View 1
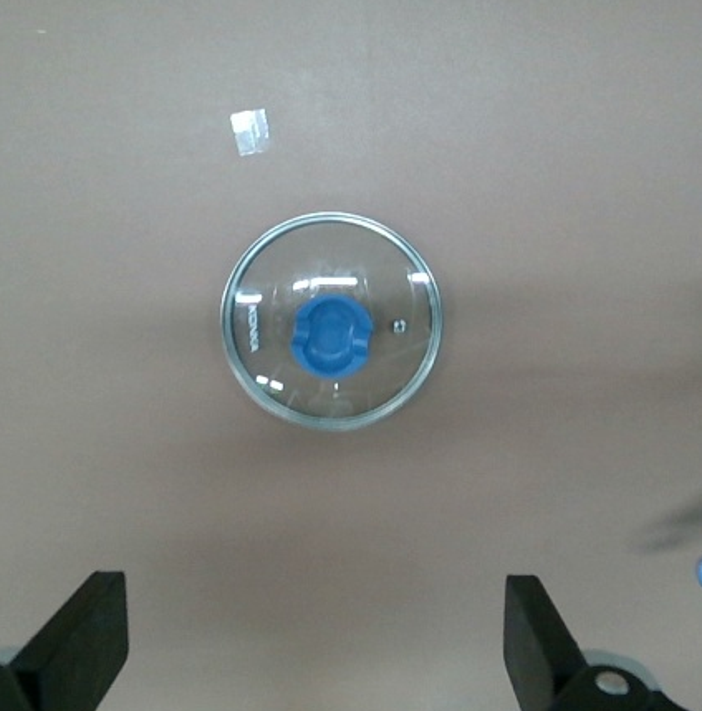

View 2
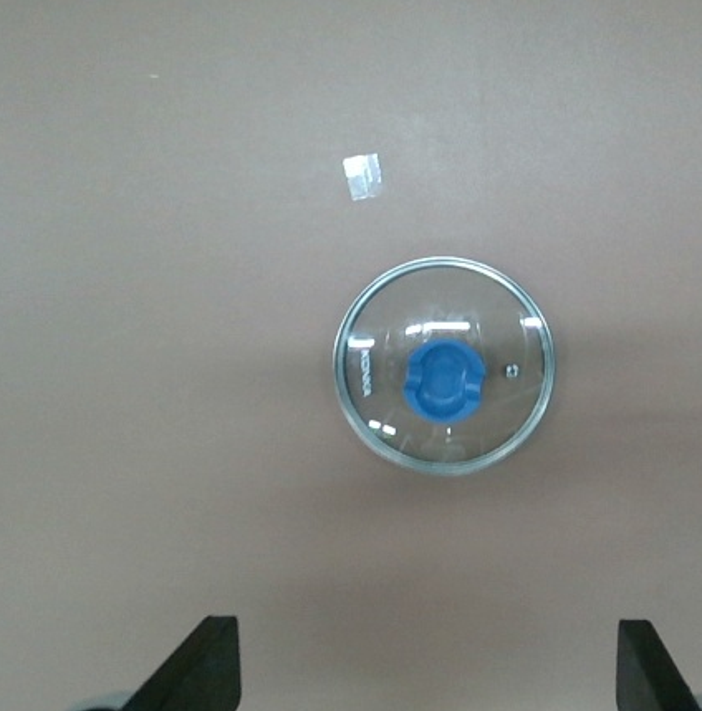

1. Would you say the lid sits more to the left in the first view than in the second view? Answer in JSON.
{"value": "yes"}
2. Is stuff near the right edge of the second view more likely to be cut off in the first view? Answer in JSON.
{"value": "no"}
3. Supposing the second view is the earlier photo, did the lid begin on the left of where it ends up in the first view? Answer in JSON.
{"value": "no"}
